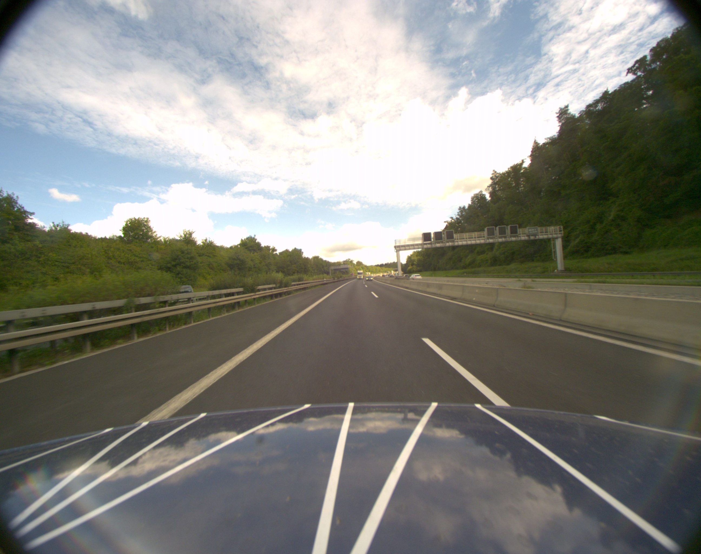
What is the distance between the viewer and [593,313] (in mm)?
6540

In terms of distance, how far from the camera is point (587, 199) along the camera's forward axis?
5716 centimetres

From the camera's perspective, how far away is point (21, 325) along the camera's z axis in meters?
4.96

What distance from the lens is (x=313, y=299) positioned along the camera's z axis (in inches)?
727

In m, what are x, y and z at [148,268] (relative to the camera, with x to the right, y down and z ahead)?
(-30.10, -1.66, 36.36)

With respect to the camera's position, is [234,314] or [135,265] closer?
[234,314]

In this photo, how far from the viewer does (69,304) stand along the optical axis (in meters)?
6.10

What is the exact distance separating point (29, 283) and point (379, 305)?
3328 centimetres

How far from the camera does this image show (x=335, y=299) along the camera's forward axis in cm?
1756

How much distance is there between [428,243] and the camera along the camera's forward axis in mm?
41925

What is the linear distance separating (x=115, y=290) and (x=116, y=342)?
1778 mm

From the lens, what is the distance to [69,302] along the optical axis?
608 centimetres

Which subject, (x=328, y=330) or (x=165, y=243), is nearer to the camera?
(x=328, y=330)

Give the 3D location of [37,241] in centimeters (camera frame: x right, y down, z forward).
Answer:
(-3424, -419, 2677)

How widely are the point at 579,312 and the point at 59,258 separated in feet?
142

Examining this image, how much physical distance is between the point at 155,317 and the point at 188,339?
6.02 ft

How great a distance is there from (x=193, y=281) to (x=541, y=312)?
47193 mm

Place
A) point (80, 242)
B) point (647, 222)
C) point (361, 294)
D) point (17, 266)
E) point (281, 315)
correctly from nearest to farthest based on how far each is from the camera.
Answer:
1. point (281, 315)
2. point (361, 294)
3. point (17, 266)
4. point (80, 242)
5. point (647, 222)

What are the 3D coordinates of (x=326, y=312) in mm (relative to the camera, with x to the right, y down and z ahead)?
(-1243, 1557, 11839)

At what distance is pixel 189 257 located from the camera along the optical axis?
40387mm

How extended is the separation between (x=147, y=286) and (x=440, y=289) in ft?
55.0

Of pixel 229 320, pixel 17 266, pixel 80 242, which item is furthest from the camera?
pixel 80 242

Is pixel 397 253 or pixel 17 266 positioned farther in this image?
pixel 397 253
